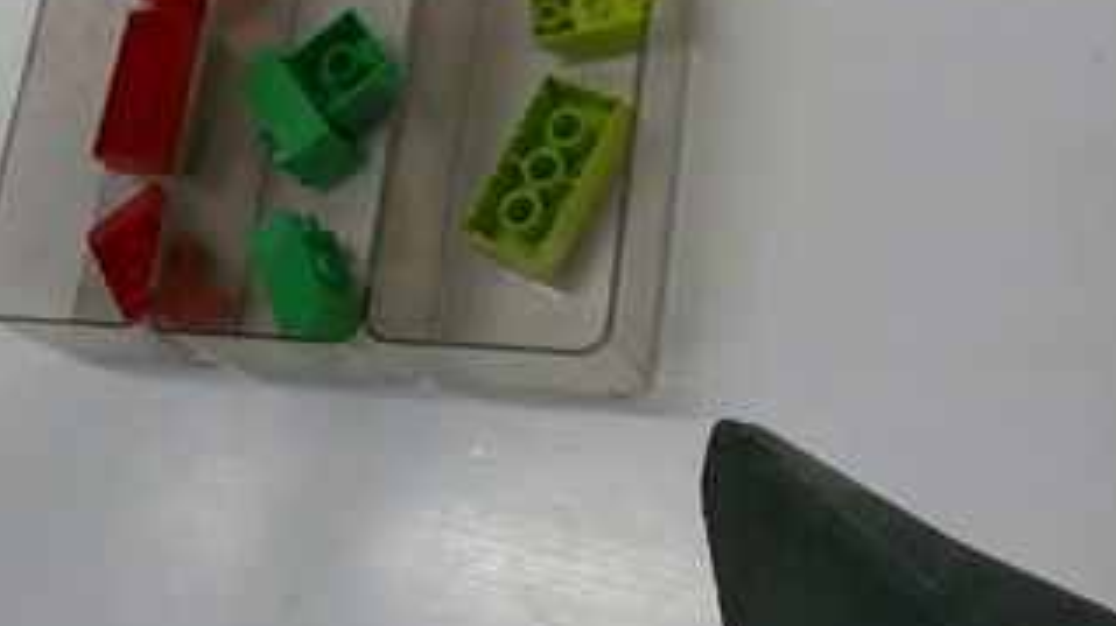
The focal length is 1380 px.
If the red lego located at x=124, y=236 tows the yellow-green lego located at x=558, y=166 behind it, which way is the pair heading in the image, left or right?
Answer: left
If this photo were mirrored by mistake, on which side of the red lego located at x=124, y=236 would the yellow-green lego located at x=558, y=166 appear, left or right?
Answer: left
